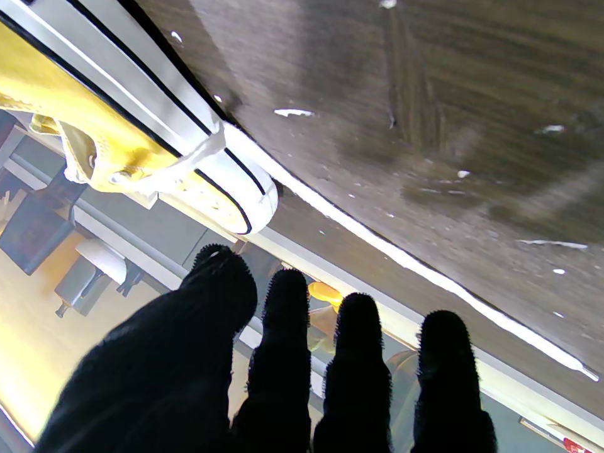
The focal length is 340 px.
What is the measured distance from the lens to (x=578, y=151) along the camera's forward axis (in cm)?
8.5

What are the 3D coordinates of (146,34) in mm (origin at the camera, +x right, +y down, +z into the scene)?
(-69, -85, 150)

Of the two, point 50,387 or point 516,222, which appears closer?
point 516,222

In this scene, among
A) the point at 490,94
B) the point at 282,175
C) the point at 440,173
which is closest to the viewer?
the point at 490,94

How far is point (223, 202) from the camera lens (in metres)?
0.24

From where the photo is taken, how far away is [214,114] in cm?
19.0

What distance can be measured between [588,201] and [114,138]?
0.605 ft

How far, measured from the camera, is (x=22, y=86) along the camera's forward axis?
0.13 m

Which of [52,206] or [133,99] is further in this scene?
[52,206]

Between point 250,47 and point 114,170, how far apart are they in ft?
0.35

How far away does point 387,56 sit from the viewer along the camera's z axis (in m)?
0.09

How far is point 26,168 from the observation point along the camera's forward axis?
2.431 feet

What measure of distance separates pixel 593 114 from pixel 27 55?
177 millimetres

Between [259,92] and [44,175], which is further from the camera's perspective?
[44,175]

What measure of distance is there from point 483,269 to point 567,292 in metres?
0.04

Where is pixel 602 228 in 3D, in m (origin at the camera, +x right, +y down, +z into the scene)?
(0.088, 0.001, 0.108)

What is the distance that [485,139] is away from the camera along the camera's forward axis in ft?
0.33

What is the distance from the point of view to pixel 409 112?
0.11 metres

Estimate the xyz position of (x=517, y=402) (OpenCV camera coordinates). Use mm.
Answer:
(277, 228, 453)

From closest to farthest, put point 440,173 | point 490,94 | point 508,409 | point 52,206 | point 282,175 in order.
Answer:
point 490,94 → point 440,173 → point 282,175 → point 508,409 → point 52,206

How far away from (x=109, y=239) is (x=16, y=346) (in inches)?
10.55

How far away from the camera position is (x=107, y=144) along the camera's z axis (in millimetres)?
164

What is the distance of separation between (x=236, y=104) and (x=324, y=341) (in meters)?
0.40
